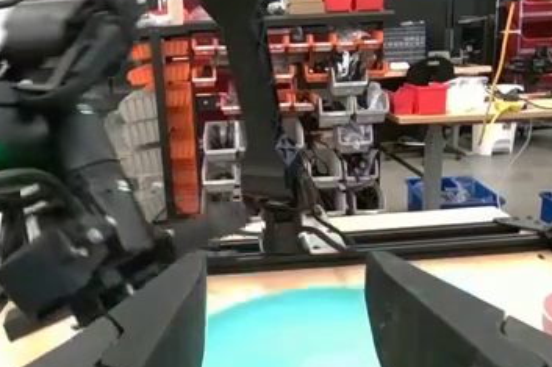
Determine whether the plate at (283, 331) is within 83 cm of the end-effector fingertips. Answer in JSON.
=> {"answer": true}
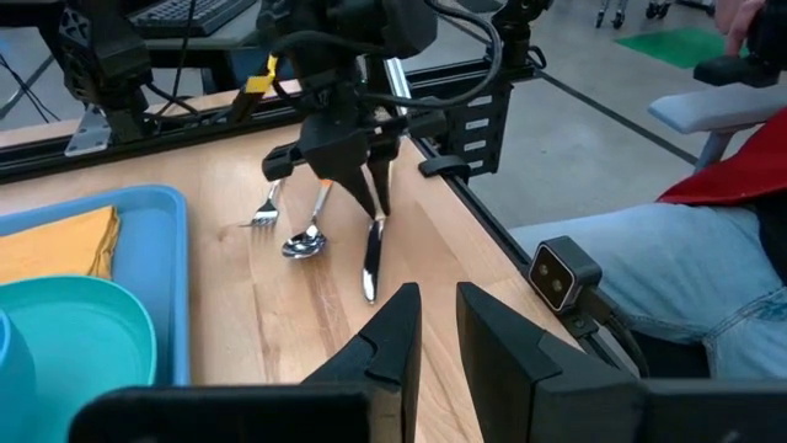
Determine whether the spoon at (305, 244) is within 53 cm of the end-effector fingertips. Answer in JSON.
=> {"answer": true}
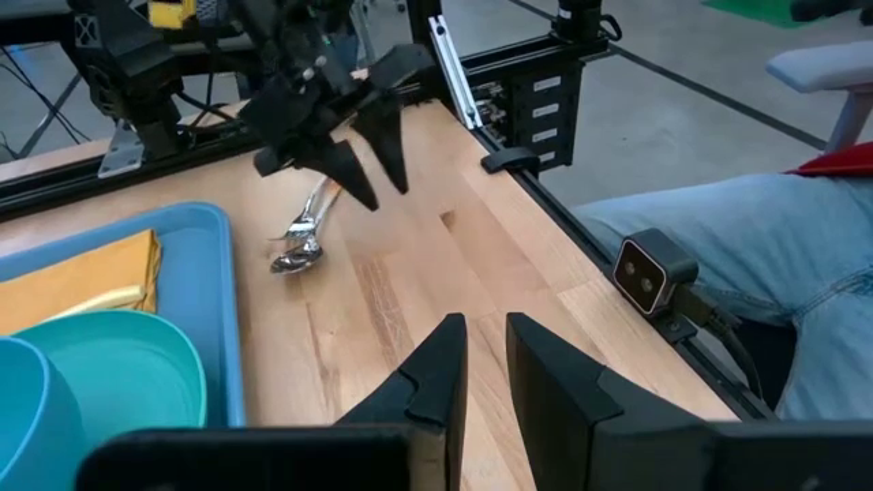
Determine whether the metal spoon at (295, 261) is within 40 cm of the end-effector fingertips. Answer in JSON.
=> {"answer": true}
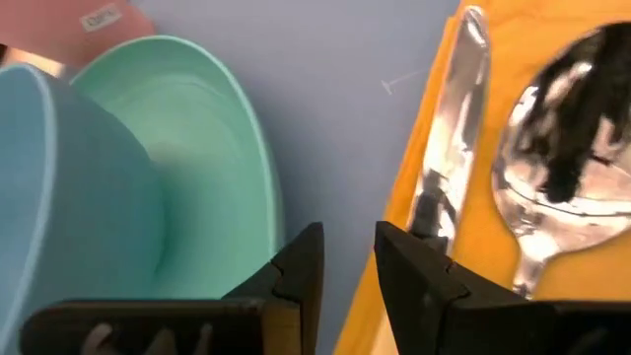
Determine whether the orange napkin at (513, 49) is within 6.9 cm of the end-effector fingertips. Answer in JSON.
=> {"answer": false}
